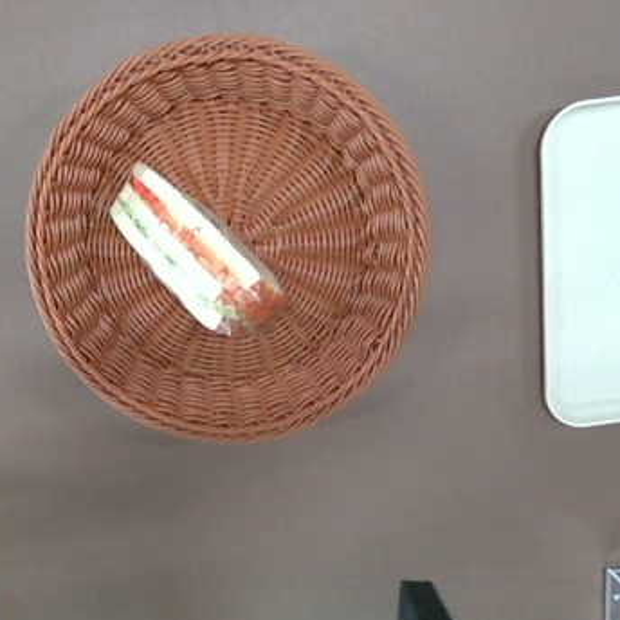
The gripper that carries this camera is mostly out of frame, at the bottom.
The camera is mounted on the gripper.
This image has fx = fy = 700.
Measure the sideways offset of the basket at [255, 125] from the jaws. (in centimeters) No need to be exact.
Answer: Close to 2 cm right.
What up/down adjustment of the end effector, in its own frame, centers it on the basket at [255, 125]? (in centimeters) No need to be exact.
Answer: It's 17 cm up in the gripper's frame.
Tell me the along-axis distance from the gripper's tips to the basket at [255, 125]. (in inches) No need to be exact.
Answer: 16 in in the pointing direction.
